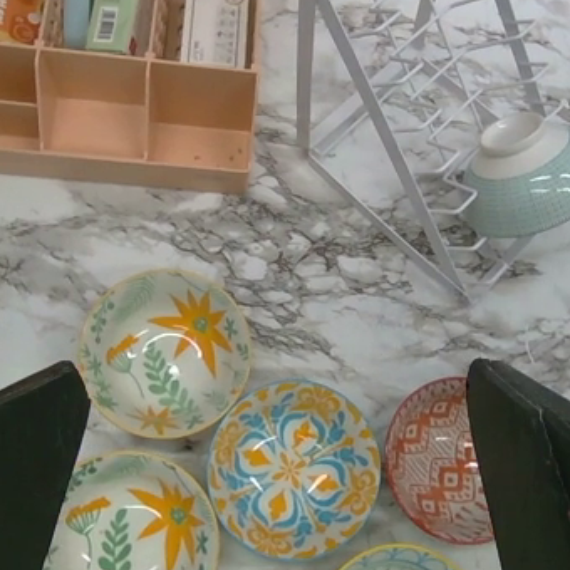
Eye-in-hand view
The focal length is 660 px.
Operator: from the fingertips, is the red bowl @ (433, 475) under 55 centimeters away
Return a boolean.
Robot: True
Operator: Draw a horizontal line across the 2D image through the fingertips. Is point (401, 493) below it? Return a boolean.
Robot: True.
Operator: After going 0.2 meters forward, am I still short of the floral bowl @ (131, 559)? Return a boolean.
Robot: False
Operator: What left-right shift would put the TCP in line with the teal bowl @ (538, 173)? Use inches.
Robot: Right by 6.9 inches.
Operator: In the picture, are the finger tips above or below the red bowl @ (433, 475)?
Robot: Above.
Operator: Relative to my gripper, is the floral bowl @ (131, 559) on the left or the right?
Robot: Left.
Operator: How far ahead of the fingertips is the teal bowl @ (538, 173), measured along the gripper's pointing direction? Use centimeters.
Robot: 28.1 centimeters.
